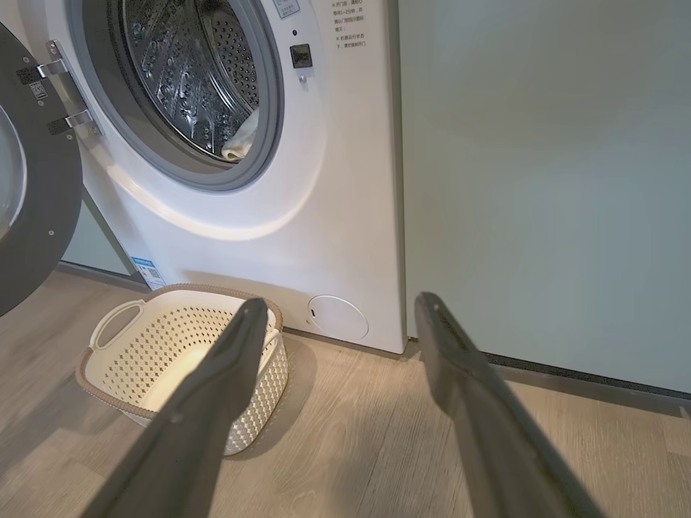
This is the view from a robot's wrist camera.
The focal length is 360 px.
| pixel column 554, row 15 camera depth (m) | 0.266 |
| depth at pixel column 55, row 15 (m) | 0.449 |
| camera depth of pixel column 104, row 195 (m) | 0.650 |
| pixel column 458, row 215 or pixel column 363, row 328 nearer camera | pixel column 458, row 215 |
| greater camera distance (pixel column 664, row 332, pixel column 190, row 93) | pixel column 190, row 93 |
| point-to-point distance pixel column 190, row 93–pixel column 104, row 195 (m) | 0.246 |
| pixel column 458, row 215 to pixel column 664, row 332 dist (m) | 0.271 |
